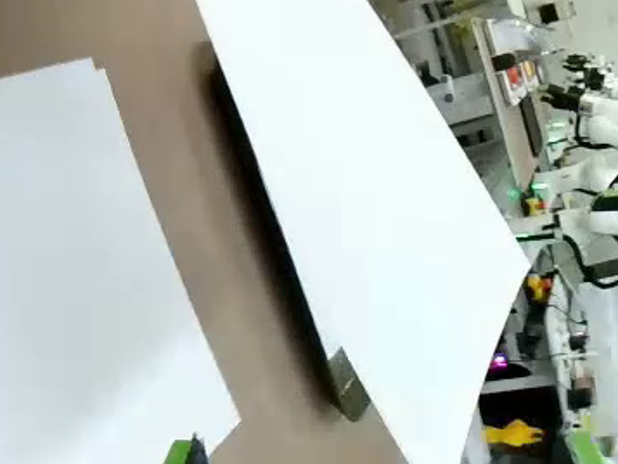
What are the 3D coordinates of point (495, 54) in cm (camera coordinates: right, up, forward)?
(60.4, 58.7, 193.3)

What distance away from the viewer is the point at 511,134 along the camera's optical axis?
2.029 meters

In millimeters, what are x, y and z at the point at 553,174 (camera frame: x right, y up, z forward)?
(1146, 281, 2790)

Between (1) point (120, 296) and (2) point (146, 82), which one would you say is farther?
(2) point (146, 82)

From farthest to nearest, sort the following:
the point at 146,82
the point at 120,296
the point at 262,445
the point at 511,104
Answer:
the point at 511,104 > the point at 262,445 > the point at 146,82 > the point at 120,296

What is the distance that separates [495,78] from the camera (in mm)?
1941

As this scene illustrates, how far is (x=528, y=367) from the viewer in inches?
96.45

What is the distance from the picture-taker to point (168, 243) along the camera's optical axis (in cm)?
46.7

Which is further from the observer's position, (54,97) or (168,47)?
(168,47)

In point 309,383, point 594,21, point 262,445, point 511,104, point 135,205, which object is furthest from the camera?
point 594,21

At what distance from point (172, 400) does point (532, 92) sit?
7.736 feet

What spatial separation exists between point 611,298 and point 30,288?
7.371ft

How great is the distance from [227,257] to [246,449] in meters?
0.162

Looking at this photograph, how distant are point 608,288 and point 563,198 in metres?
0.603

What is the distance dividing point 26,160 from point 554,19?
4.722m

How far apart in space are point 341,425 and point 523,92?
1937 millimetres

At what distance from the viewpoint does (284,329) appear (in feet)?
1.901

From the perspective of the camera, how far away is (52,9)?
402mm

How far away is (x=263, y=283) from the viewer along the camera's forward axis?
56.5cm

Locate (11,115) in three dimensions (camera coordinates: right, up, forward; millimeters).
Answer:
(-188, 74, 360)

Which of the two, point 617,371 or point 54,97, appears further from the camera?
point 617,371

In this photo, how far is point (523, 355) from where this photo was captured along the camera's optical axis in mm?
2472

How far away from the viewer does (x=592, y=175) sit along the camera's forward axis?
2.736 metres
